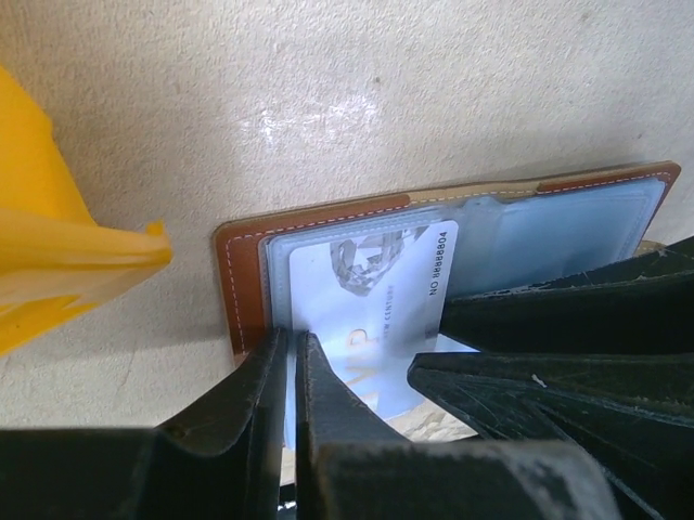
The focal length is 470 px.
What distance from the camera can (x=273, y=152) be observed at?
117mm

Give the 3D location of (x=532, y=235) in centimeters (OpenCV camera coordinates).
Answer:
(6.3, -0.8, 16.2)

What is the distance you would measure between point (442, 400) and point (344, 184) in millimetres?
78

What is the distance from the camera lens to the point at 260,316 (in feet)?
0.46

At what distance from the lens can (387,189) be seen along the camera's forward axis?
13.8 centimetres

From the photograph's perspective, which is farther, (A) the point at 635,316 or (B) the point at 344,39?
(A) the point at 635,316

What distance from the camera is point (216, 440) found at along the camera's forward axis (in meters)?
0.07

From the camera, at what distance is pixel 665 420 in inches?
4.35

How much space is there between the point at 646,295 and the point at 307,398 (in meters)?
0.11

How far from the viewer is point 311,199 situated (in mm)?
130

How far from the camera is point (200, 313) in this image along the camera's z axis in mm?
138

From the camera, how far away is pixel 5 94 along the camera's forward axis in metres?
0.08

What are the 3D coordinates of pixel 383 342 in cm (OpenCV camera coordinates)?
(1.2, 2.9, 16.4)

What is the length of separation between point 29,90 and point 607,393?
5.82 inches

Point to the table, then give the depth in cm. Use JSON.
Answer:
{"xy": [343, 108], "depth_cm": 11.8}

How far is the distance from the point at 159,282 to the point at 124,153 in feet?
0.13
